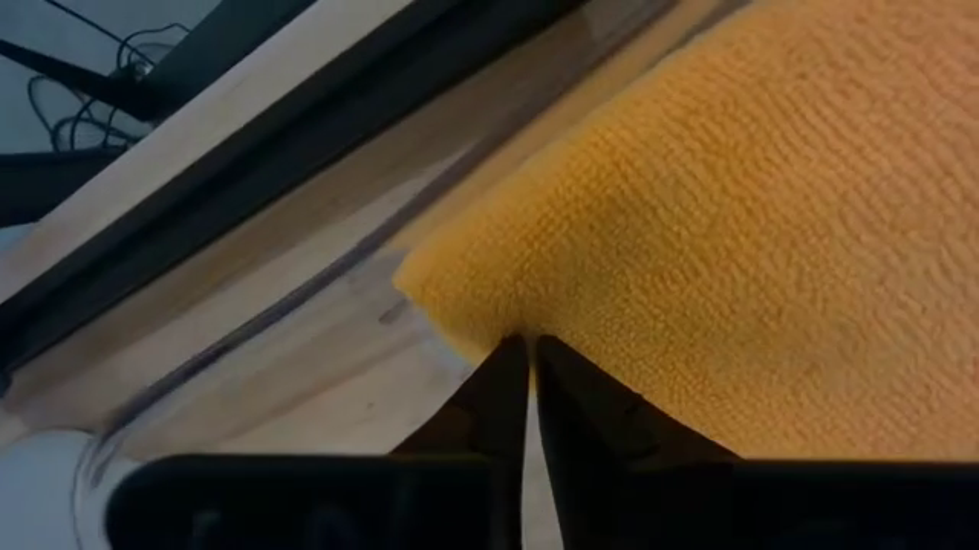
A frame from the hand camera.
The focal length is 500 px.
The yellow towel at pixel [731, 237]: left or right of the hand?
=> right
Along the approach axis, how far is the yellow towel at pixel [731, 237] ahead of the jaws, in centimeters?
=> 2
